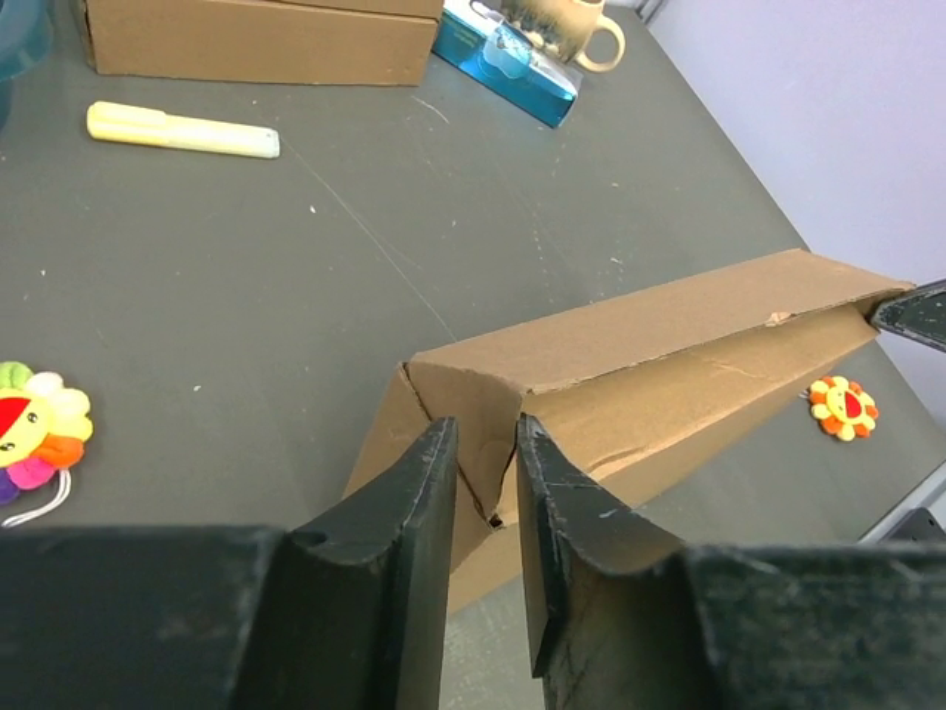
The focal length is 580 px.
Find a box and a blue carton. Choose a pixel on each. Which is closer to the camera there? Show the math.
Box: at (222, 40), depth ~ 41.5 cm
Blue carton: at (478, 40), depth ~ 55.9 cm
Comparison: 41.5 < 55.9
Closer to the camera: box
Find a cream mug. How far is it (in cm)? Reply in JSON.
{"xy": [559, 28], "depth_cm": 57.5}
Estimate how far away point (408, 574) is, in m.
0.065
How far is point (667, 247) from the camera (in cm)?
58.0
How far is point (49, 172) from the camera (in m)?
0.350
